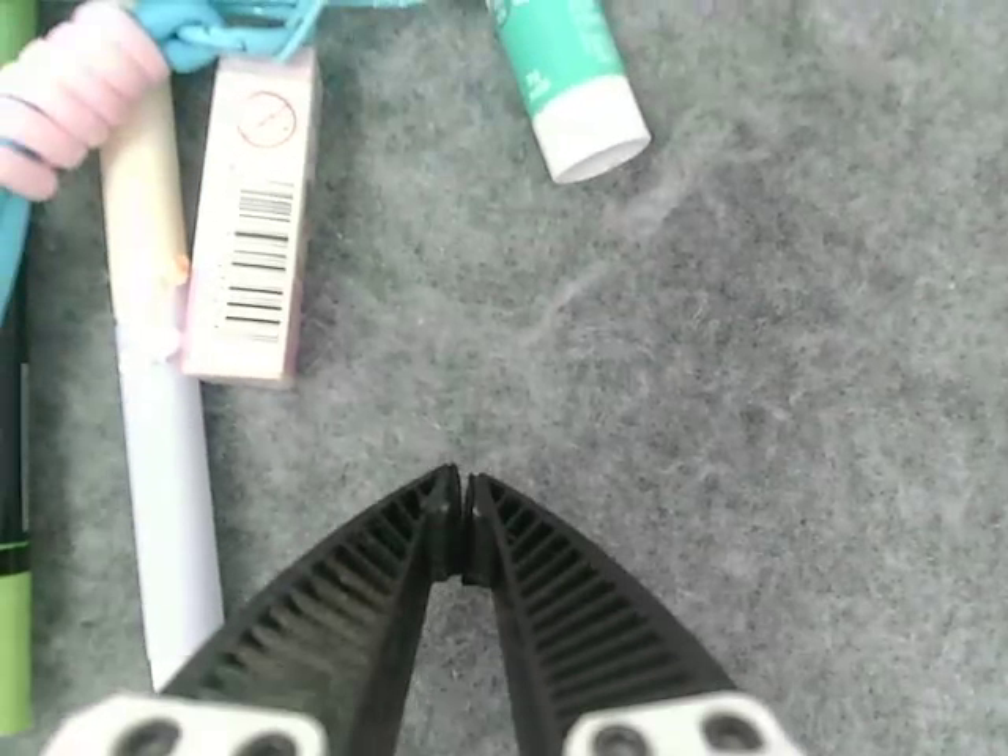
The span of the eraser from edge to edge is 20 millimeters.
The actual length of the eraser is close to 64 millimeters.
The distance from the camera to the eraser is 141 millimeters.
